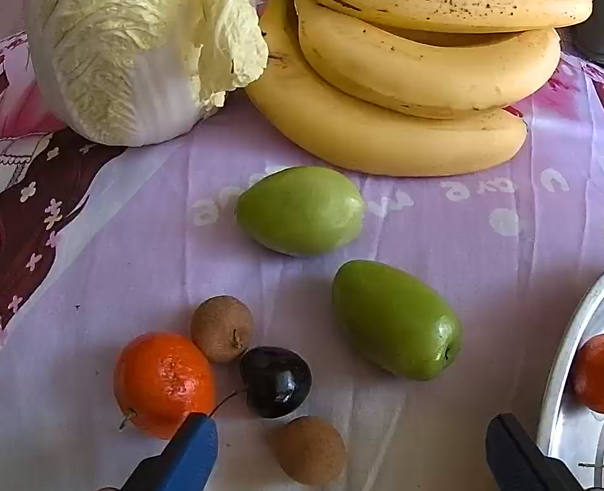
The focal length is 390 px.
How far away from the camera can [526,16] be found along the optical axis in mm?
151

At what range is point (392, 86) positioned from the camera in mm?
163

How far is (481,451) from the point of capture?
133 mm

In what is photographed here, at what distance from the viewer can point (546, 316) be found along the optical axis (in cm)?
15.9

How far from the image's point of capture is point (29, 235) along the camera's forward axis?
183mm

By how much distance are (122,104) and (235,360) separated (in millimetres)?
125

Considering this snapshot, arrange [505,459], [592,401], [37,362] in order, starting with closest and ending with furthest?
1. [505,459]
2. [592,401]
3. [37,362]

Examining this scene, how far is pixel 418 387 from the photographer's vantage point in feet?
0.482

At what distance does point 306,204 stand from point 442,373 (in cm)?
9.0

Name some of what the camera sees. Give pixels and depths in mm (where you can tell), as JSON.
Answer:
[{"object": "dark cherry", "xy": [276, 381], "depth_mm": 135}, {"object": "napa cabbage", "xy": [134, 2]}, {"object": "brown longan", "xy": [311, 450], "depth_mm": 122}]

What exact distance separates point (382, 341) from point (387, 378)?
24mm

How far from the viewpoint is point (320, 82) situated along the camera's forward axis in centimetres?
17.8

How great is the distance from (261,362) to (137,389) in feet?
0.153

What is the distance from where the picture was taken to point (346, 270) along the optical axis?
0.153 m

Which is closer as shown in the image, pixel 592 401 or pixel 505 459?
pixel 505 459

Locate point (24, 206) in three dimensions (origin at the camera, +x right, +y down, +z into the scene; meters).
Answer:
(-0.166, -0.031, 0.192)

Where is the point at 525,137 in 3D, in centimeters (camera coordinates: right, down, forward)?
(13.4, -7.3, 20.9)
